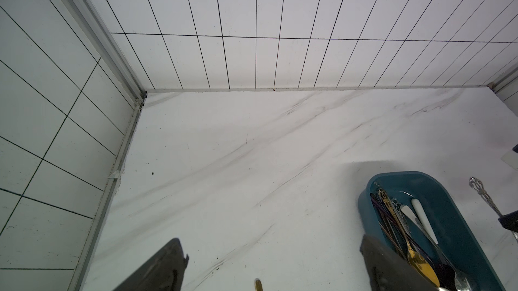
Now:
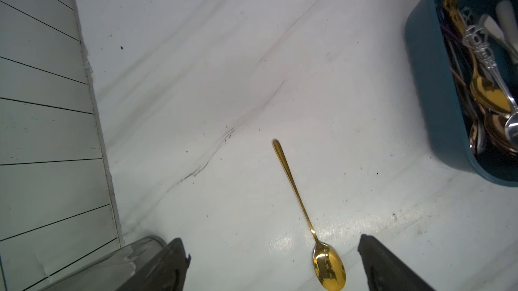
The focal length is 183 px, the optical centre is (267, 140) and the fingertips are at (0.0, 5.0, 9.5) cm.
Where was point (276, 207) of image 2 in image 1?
out of view
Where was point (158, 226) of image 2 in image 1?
out of view
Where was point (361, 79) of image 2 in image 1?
[331, 235]
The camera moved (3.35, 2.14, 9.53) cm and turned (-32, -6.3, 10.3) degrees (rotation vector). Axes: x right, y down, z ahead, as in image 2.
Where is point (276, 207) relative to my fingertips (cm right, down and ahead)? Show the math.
Match in image 1: out of view, so can't triangulate
Estimated depth ~ 27.3 cm
Right of the camera ~ 1.3 cm
Down from the camera ~ 9.5 cm
Offset = (right, down, depth) - fingertips = (1.3, 9.5, 27.3) - (0.0, 5.0, 9.5) = (1.3, 4.5, 17.8) cm
Between the fingers? no
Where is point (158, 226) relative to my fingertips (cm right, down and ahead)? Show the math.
Match in image 1: out of view, so can't triangulate
Estimated depth ~ 28.4 cm
Right of the camera ~ -17.0 cm
Down from the camera ~ 12.7 cm
Offset = (right, down, depth) - fingertips = (-17.0, 12.7, 28.4) - (0.0, 5.0, 9.5) = (-17.0, 7.7, 18.9) cm
Between the fingers? no
